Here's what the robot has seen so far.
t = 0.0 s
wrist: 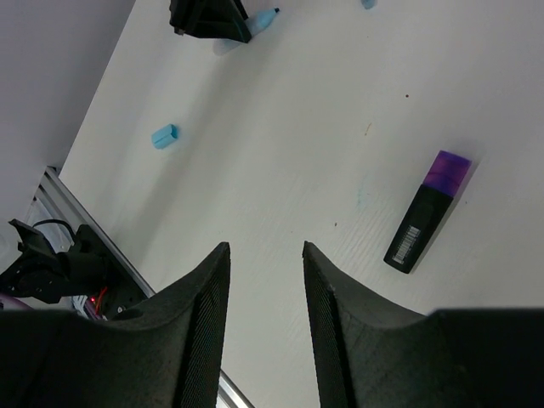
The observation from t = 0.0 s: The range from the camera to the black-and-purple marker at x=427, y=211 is 27 cm.
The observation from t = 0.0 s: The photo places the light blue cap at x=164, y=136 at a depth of 46 cm.
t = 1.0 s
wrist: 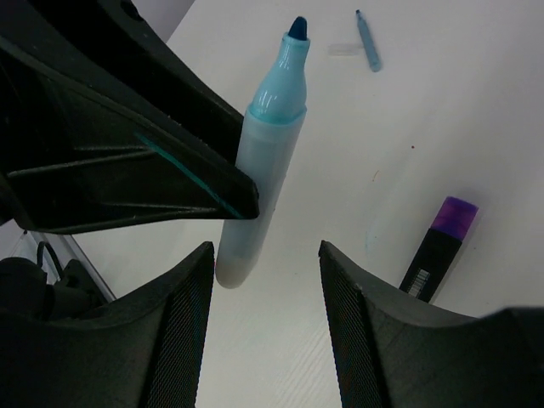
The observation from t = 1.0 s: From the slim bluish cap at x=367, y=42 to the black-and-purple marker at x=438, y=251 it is 26 cm.
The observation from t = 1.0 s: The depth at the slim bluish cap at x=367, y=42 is 39 cm.
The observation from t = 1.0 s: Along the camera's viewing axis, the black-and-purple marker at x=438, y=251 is 27 cm out.
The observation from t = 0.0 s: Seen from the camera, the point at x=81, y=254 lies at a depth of 47 cm.
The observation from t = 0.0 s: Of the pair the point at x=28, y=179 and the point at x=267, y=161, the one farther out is the point at x=28, y=179.
